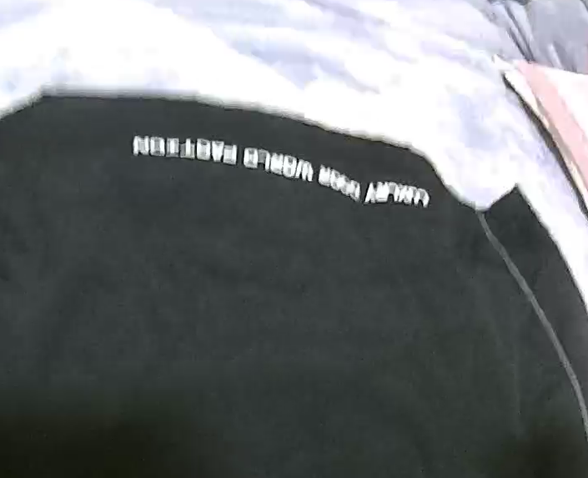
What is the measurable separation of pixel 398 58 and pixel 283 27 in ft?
0.513

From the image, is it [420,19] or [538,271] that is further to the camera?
[420,19]

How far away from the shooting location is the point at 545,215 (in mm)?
556

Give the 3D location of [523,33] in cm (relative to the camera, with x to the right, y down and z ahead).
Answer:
(43.8, -39.6, 83.0)

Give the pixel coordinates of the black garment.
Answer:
(175, 349)

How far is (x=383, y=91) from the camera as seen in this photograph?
0.550 meters

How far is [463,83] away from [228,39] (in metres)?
0.340

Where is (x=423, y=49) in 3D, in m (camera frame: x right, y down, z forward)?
(0.193, -0.271, 0.678)

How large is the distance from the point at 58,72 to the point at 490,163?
1.466 ft

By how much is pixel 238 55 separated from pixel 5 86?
224 mm

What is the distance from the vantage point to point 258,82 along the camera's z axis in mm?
464

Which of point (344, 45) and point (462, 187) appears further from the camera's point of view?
point (344, 45)

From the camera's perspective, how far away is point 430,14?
75.3cm

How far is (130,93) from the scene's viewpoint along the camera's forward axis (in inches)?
15.13

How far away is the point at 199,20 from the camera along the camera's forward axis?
0.506 m

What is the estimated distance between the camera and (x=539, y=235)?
1.372ft

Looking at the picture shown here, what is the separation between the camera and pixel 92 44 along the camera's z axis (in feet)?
1.350

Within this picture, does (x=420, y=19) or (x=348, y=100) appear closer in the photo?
(x=348, y=100)
